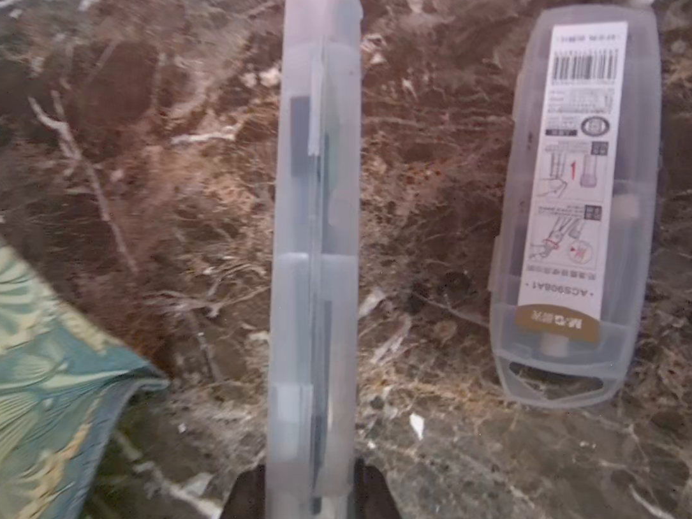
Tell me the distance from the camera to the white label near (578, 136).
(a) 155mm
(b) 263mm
(a)

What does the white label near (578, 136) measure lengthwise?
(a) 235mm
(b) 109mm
(b)

